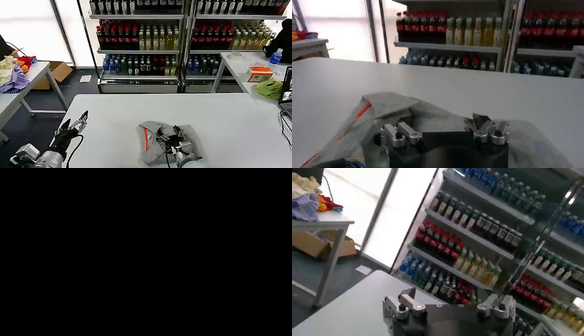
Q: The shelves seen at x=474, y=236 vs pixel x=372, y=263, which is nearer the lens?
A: The shelves seen at x=474, y=236.
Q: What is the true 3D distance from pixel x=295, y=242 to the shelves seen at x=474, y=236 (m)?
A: 1.89 m.
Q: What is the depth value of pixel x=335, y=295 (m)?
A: 1.38 m.
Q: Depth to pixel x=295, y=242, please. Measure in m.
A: 1.62 m.
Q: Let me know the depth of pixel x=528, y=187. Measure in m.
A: 1.28 m.
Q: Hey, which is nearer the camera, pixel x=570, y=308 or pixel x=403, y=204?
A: Pixel x=570, y=308.
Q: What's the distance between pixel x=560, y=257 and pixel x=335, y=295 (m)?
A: 2.07 m.
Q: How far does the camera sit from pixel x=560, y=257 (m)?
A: 1.33 m.
